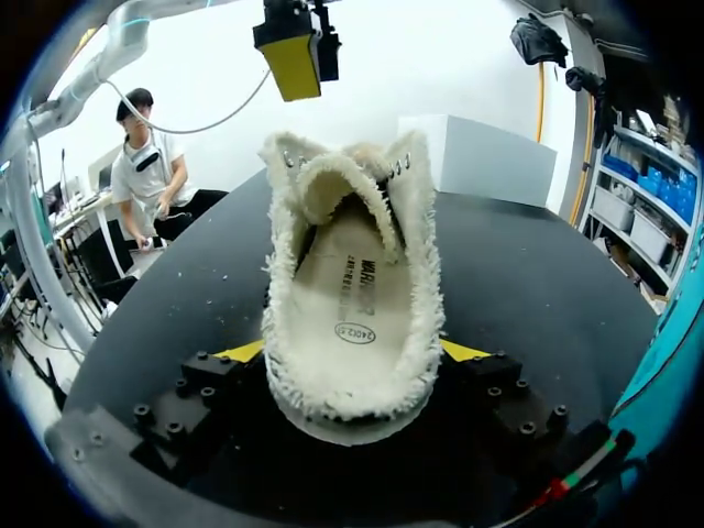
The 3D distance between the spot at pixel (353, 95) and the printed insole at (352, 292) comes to 141.8 cm.
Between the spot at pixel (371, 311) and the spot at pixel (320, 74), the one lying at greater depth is the spot at pixel (320, 74).
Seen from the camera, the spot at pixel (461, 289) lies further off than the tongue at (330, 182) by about 3.6 cm.
